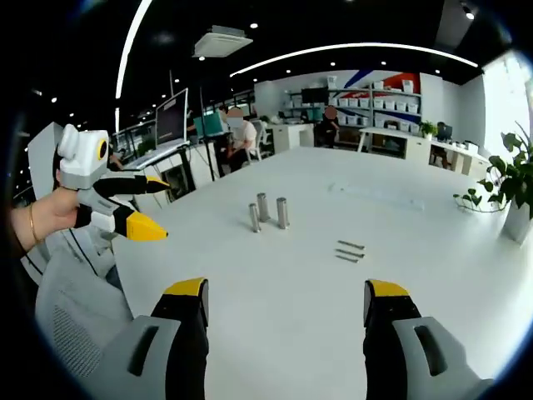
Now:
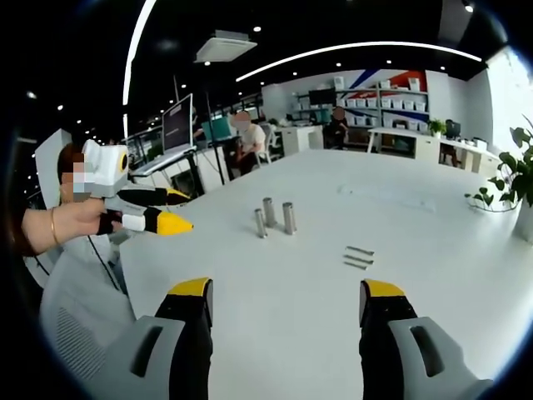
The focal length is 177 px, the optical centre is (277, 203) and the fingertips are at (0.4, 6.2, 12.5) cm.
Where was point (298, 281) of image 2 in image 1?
[292, 274]
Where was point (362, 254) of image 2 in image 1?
[353, 248]
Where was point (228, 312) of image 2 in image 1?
[224, 310]
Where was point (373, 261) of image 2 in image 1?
[364, 254]
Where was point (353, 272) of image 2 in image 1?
[345, 265]
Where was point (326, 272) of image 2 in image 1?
[319, 265]
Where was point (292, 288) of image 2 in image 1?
[287, 281]
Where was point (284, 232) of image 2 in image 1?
[277, 227]
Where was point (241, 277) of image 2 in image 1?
[237, 271]
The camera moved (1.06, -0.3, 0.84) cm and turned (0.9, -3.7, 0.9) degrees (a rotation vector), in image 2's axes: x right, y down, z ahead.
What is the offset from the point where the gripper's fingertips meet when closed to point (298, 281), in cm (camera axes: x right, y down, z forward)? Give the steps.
In image 1: (292, 274)
Lens distortion: small
With the camera's turn undone = (292, 274) rotated by (-0.9, 3.7, -0.9) degrees = (305, 277)
Disparity in x = 305 - 298 = 7 px, too small to triangulate
Estimated depth ≈ 25.0 cm
Right of the camera ≈ 3.3 cm
Down from the camera ≈ 11.8 cm
From the fingertips = (right, down, depth) - fingertips = (3.3, 11.8, 25.0) - (0.4, 6.2, 12.5) = (2.9, 5.6, 12.5) cm
Would the fingertips close on that exact spot? no
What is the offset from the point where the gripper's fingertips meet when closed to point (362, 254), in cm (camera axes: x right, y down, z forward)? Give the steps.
In image 1: (353, 248)
Lens distortion: too large to triangulate
Estimated depth ≈ 27.3 cm
Right of the camera ≈ 14.8 cm
Down from the camera ≈ 8.8 cm
From the fingertips = (right, down, depth) - fingertips = (14.8, 8.8, 27.3) - (0.4, 6.2, 12.5) = (14.4, 2.6, 14.8) cm
Would the fingertips close on that exact spot? no
